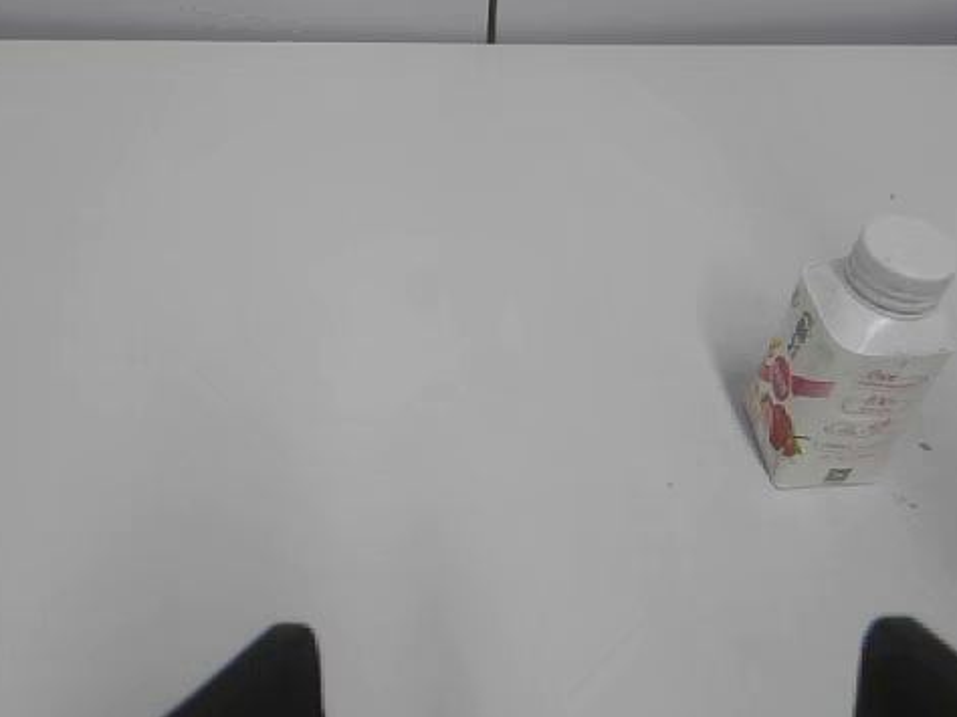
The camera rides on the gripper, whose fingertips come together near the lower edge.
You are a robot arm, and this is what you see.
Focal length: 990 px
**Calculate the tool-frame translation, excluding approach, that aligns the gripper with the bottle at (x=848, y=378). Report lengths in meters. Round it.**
0.10 m to the right / 0.05 m down

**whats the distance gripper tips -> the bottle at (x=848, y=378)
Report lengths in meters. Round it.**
about 0.28 m

